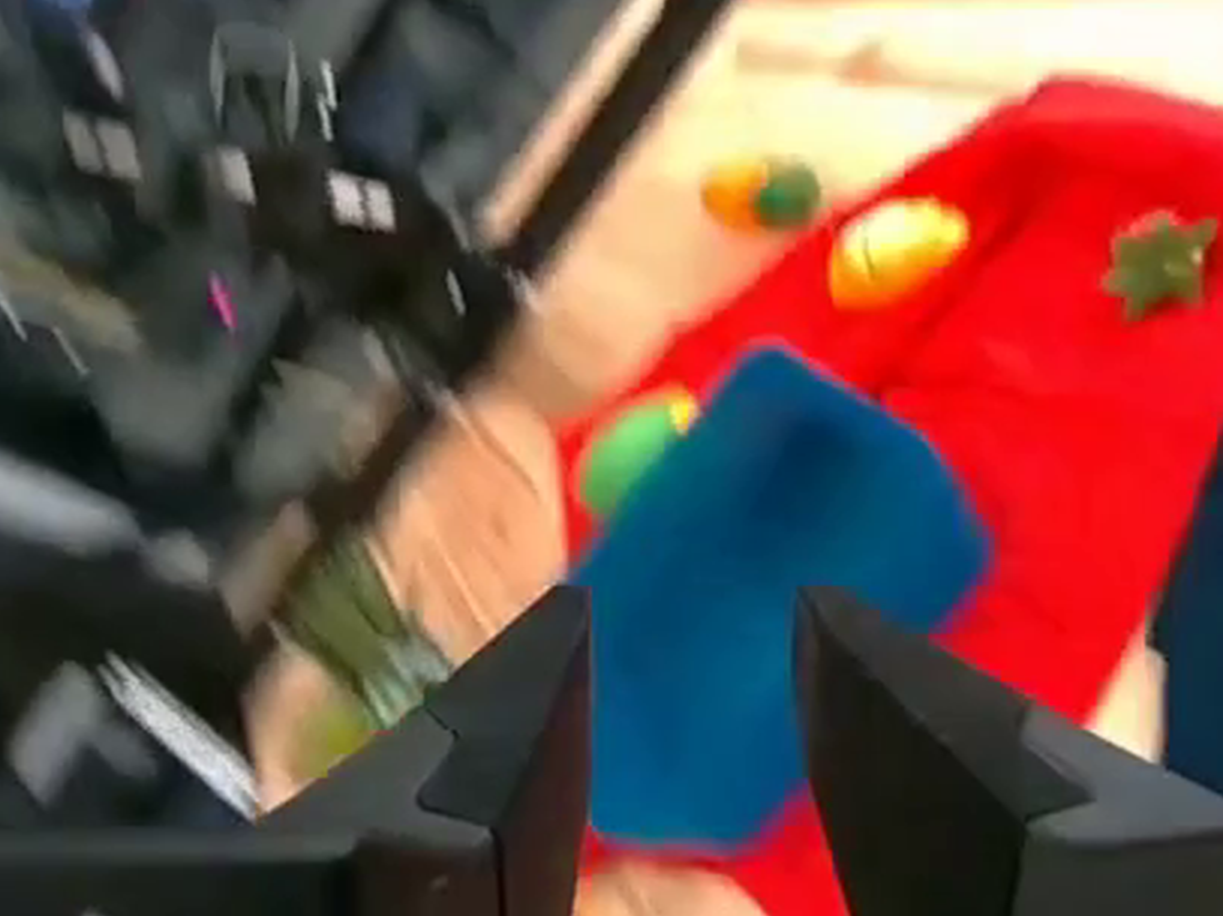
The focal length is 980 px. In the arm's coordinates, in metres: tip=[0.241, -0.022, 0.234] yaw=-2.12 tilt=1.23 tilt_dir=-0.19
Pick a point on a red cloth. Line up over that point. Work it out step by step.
Red cloth: at (1068, 403)
Where the gripper would land: right of the picture
Offset right in the picture ≈ -0.006 m
Offset up in the picture ≈ 0.203 m
Picture right, in the arm's axes = (cos(yaw), sin(yaw)) = (cos(-2.12), sin(-2.12)) = (-0.522, -0.853)
Picture up, in the arm's axes = (-sin(yaw), cos(yaw)) = (0.853, -0.522)
Move = offset right · picture right + offset up · picture up = -0.006 · (-0.522, -0.853) + 0.203 · (0.853, -0.522) = (0.176, -0.101) m
Goal = tip + move = (0.241, -0.022) + (0.176, -0.101) = (0.417, -0.123) m
Length of the move = √(0.176² + (-0.101)²) = 0.203 m
Lined up already (within 0.02 m)? 0.203 ≥ 0.02, so no
